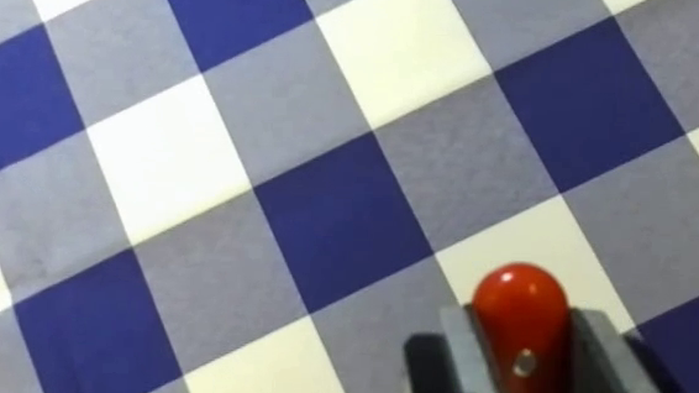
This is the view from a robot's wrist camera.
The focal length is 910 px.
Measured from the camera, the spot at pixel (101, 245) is 28.0 centimetres away.
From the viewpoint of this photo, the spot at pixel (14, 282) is 27.9 centimetres away.
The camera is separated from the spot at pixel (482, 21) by 29.0 centimetres.
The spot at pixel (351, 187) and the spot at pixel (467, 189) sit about 3.5 centimetres from each other.
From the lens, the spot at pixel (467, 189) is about 27.2 centimetres away.
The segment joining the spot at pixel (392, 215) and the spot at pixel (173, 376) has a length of 8.0 centimetres.
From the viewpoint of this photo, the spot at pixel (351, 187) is 27.7 centimetres away.
